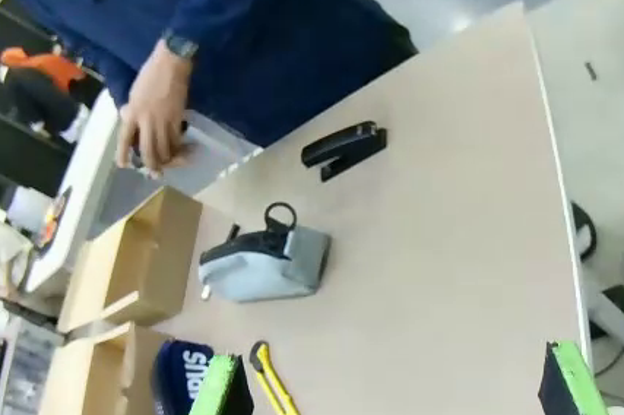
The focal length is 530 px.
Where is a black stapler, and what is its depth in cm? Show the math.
Position in the image: (348, 148)
Endpoints: (337, 132), (354, 164)
Size in pixels = sqrt((354 - 337)**2 + (164 - 132)**2) = 36 px
Real size ~ 5.0 cm
Depth = focal length * real size / size in pixels = 530 * 5.0 / 36 = 73.6 cm
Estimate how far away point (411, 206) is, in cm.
61.5
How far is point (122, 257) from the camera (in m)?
1.051
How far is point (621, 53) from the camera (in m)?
1.605
